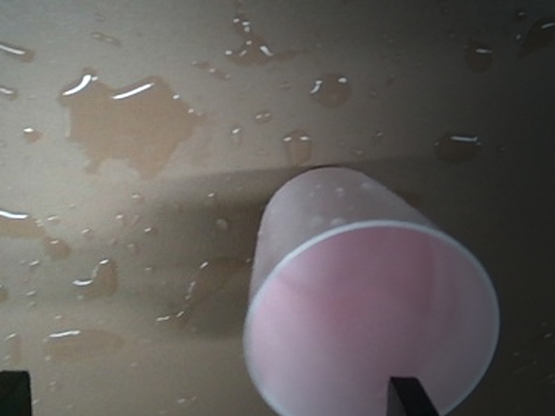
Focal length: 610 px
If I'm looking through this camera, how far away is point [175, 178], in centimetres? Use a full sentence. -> The camera depth at point [175, 178] is 24.8 centimeters.
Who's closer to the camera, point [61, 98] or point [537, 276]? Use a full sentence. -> From the camera's viewpoint, the closer of point [61, 98] and point [537, 276] is point [61, 98].
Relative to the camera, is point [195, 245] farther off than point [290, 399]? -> yes
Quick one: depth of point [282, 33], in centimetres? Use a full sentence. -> Point [282, 33] is at a depth of 23.0 centimeters.
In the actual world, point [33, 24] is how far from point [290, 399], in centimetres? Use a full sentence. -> Point [290, 399] lies at a distance from point [33, 24] of about 16.4 centimeters.
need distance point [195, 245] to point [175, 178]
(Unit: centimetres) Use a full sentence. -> The direct distance between point [195, 245] and point [175, 178] works out to 3.2 centimeters.
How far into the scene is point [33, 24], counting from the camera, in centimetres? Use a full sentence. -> Along the camera's viewing axis, point [33, 24] is 22.0 centimeters out.
